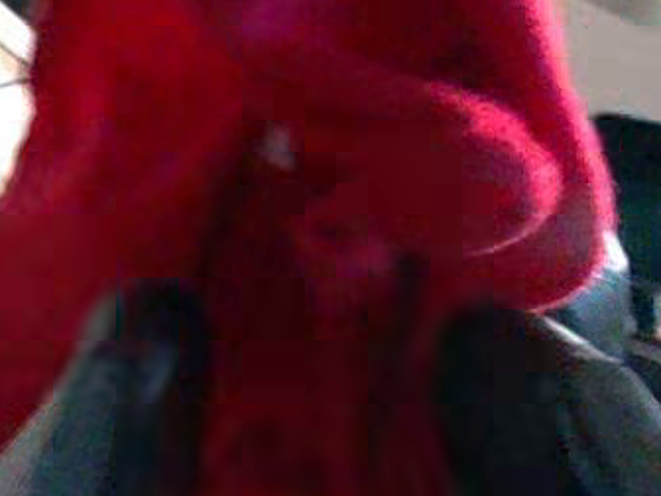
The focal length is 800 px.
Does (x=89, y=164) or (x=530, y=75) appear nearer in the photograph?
(x=530, y=75)

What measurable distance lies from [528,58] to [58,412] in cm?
5.2

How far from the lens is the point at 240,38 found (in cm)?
7.7

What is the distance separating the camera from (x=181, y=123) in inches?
3.83

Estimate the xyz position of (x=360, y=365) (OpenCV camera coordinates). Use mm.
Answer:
(3, 14, 95)

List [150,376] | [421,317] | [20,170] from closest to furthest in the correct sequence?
1. [150,376]
2. [421,317]
3. [20,170]

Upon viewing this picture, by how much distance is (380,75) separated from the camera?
7.5cm

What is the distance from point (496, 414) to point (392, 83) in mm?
32

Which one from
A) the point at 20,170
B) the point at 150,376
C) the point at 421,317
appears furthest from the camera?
the point at 20,170

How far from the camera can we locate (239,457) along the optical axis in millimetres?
98

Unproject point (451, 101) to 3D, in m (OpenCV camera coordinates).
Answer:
(0.011, -0.013, 0.073)

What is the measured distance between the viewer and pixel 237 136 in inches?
3.61

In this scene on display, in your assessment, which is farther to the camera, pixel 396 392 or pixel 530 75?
pixel 396 392

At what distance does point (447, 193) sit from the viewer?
0.252 feet

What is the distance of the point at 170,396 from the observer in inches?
2.86

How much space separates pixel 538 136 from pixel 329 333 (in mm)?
34

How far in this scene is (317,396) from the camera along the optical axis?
0.318 ft

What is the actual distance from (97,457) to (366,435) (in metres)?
0.041

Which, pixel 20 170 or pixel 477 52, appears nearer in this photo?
pixel 477 52

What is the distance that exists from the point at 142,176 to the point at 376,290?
34 millimetres

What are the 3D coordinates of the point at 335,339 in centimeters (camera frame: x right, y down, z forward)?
(0.0, 1.1, 9.5)

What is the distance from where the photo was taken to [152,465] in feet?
0.222

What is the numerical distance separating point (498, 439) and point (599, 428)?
10mm
